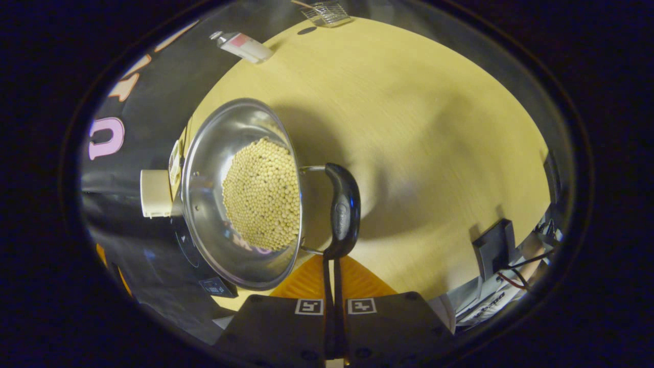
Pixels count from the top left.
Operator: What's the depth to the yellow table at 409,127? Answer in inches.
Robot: That's 5.9 in.
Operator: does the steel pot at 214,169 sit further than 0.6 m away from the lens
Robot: No
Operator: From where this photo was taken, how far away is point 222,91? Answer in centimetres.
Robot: The camera is 31.7 cm from point 222,91.
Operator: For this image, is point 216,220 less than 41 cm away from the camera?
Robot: Yes
